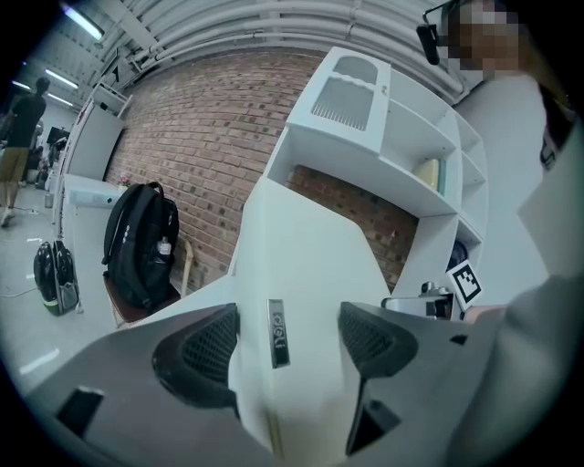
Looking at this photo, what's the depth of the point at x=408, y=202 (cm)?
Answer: Measured from the camera, the point at x=408, y=202 is 51.2 cm away.
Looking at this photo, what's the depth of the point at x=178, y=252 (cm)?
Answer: Measured from the camera, the point at x=178, y=252 is 73.8 cm away.
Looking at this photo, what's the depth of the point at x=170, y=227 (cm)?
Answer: Measured from the camera, the point at x=170, y=227 is 51.7 cm away.
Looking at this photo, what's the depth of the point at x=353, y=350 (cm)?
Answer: Measured from the camera, the point at x=353, y=350 is 6.8 cm away.
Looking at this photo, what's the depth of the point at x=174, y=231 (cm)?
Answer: Measured from the camera, the point at x=174, y=231 is 55.0 cm away.
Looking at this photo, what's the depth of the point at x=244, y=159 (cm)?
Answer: Measured from the camera, the point at x=244, y=159 is 70.9 cm away.
